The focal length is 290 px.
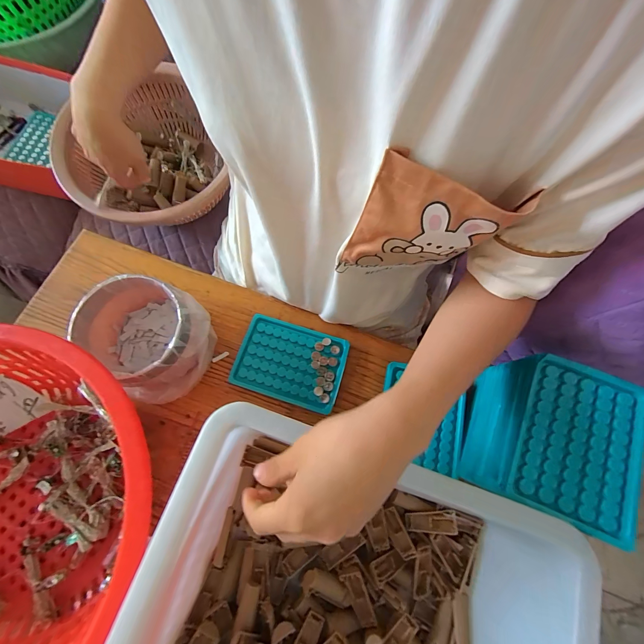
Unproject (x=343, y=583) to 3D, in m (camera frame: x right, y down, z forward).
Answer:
(0.021, 0.254, 0.286)

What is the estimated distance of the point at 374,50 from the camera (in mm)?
148

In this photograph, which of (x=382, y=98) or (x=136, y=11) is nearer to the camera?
(x=382, y=98)

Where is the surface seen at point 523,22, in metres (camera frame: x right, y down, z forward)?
(0.087, -0.129, 0.127)

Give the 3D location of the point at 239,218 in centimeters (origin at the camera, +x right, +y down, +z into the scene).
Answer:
(-10.6, -13.3, 37.7)

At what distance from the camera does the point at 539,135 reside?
0.163 meters

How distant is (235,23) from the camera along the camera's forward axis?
0.161m

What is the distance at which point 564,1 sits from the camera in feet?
0.399

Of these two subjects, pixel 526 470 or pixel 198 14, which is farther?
pixel 526 470

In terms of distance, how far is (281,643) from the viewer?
0.859 feet

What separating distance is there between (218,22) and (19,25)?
0.678 metres

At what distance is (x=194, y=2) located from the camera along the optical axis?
0.160m

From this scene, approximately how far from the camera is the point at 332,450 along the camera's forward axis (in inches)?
7.18

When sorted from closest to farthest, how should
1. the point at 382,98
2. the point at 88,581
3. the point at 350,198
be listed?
the point at 382,98 < the point at 350,198 < the point at 88,581

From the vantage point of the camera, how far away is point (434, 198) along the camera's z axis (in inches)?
7.32

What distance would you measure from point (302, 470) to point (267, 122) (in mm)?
229

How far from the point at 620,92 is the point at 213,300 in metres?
0.405

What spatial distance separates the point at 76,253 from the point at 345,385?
421mm

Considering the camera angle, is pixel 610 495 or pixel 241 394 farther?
pixel 241 394

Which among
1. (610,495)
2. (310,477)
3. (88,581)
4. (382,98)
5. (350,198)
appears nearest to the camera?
(382,98)

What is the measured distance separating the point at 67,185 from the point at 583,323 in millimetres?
674

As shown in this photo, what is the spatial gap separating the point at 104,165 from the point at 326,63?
0.334 m

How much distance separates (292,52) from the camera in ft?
0.526
